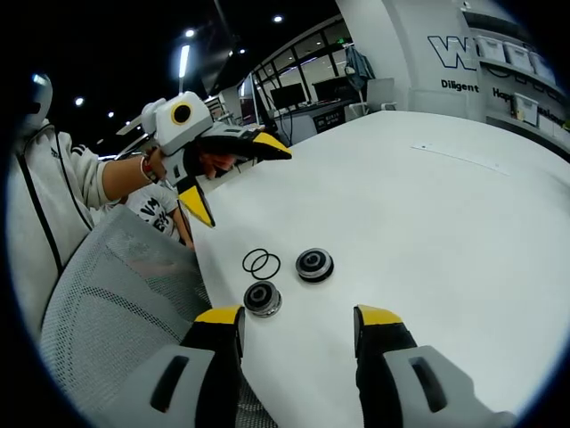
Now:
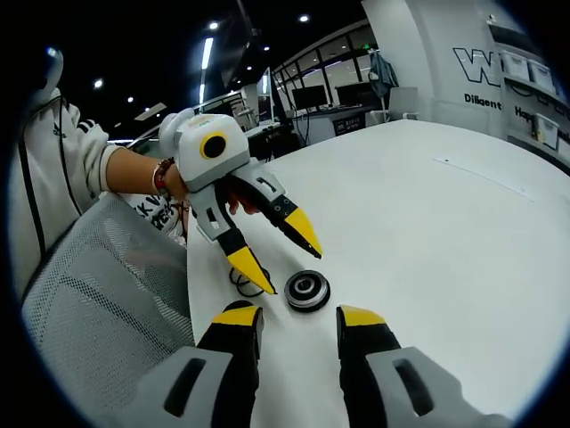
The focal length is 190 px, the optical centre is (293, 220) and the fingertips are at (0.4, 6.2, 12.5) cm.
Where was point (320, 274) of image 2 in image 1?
[324, 250]
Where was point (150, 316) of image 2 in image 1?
[173, 318]
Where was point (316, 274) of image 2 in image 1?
[321, 250]
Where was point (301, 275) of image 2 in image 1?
[307, 253]
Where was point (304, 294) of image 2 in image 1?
[312, 267]
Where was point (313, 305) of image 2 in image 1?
[320, 275]
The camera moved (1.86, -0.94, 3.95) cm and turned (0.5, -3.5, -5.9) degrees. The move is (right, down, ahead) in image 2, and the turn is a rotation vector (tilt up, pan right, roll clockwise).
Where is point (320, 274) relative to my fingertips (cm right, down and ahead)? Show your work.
Same point in image 1: (324, 250)
Lens distortion: too large to triangulate
Depth ≈ 17.6 cm
Right of the camera ≈ 2.6 cm
Down from the camera ≈ 5.2 cm
Offset = (right, down, depth) - fingertips = (2.6, 5.2, 17.6) - (0.4, 6.2, 12.5) = (2.2, -1.0, 5.1) cm
Is that point where the fingertips would close? no
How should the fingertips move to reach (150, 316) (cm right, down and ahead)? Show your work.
Same point in image 1: (173, 318)
Lens distortion: too large to triangulate
Depth ≈ 17.0 cm
Right of the camera ≈ -18.7 cm
Down from the camera ≈ 12.7 cm
Offset = (right, down, depth) - fingertips = (-18.7, 12.7, 17.0) - (0.4, 6.2, 12.5) = (-19.1, 6.5, 4.5) cm
Is that point where the fingertips would close? no
